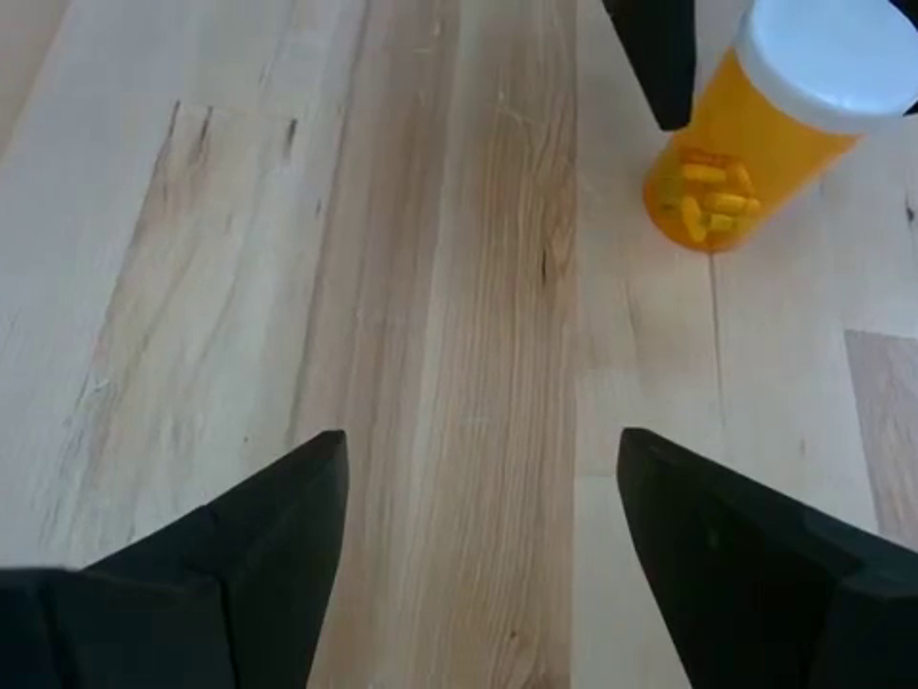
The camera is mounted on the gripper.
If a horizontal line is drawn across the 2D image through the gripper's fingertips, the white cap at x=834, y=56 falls above it.
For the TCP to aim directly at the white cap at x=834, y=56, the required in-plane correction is 8.2cm right and 7.1cm up.
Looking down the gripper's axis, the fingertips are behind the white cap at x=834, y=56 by 5.9cm.
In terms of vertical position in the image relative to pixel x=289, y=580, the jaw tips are further up.
